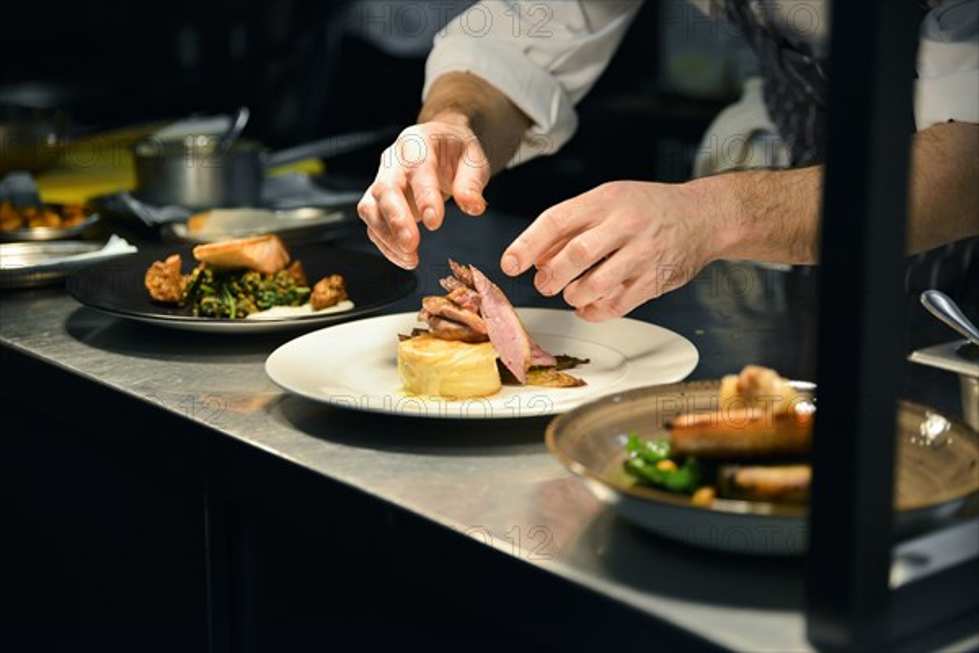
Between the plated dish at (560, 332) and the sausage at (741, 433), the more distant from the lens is the plated dish.
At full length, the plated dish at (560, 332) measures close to 0.3 m.
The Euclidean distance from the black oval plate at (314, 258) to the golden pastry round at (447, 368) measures 0.4 m.
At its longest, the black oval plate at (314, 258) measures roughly 0.3 m.
